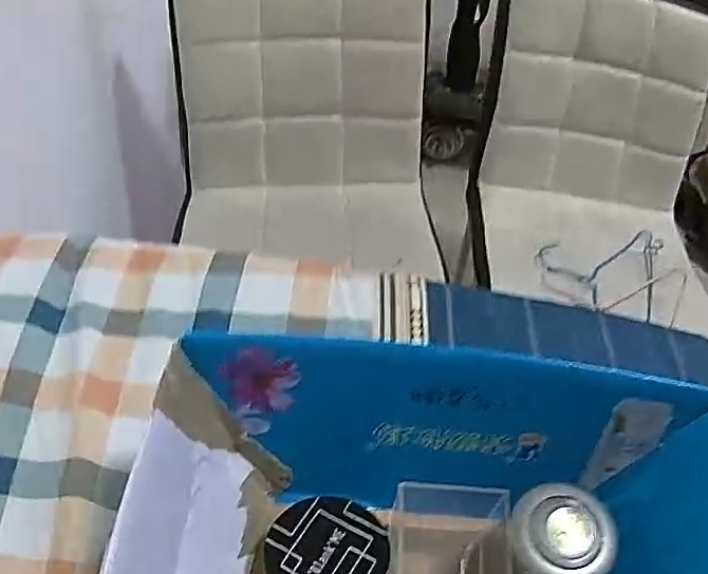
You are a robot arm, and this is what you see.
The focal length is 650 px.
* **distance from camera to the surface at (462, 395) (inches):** 14.0
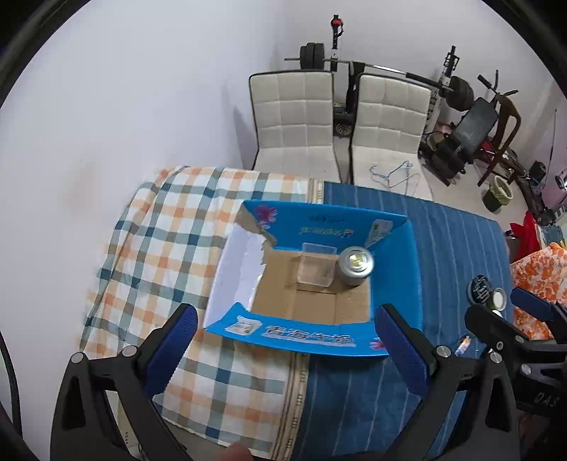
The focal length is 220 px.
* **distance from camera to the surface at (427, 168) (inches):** 58.0
